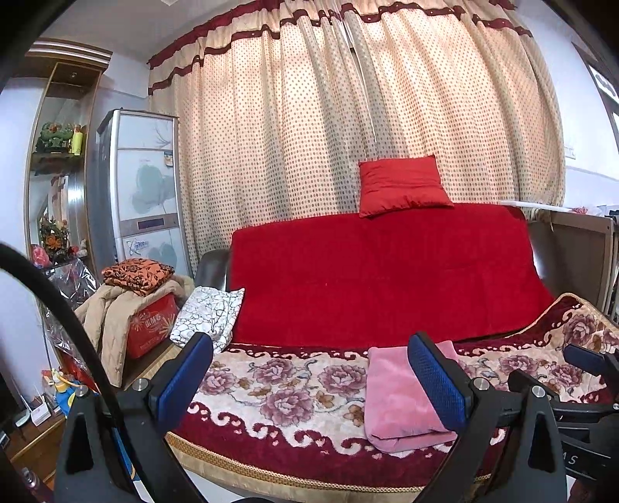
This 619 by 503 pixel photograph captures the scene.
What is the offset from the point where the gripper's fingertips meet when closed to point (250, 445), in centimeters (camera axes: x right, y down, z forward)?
(-12.6, 35.9, 27.0)

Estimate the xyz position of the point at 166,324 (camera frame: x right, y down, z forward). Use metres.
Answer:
(-0.578, 0.237, 0.819)

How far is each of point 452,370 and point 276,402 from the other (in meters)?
0.568

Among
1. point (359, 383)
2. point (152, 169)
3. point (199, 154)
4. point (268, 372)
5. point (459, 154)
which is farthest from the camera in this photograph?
point (199, 154)

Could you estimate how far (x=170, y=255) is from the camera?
4.106 ft

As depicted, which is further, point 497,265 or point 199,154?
point 199,154

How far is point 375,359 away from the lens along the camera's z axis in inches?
21.41

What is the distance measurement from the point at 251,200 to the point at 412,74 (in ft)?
3.838

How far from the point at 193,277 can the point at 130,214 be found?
0.577m

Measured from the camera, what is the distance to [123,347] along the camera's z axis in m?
0.568

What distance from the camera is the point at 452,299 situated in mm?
720

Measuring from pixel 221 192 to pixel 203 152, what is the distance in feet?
0.985

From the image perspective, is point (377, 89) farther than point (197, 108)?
No

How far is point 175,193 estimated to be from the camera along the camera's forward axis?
125.9 centimetres

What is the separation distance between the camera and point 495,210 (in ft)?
2.508

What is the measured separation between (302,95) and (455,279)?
1.164 metres

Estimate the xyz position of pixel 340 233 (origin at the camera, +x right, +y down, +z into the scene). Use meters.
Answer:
(0.132, -0.135, 0.963)

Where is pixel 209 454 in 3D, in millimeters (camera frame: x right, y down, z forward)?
(-233, 444, 391)

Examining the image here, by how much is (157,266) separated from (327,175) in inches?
36.02

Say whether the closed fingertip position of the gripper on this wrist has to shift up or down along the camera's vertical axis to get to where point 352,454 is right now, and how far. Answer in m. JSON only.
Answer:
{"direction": "down", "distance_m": 0.329}

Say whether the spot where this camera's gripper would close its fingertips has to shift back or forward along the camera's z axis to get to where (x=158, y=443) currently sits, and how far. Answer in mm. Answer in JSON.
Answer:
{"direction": "back", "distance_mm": 86}

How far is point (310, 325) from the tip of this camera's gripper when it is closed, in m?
0.754

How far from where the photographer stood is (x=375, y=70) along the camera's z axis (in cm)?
91.6

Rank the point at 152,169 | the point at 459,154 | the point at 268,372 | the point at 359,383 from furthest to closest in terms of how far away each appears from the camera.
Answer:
the point at 152,169, the point at 459,154, the point at 268,372, the point at 359,383

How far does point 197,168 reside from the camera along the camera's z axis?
1.266m

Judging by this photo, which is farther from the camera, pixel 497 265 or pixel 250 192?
pixel 250 192

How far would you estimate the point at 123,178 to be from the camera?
3.028 ft
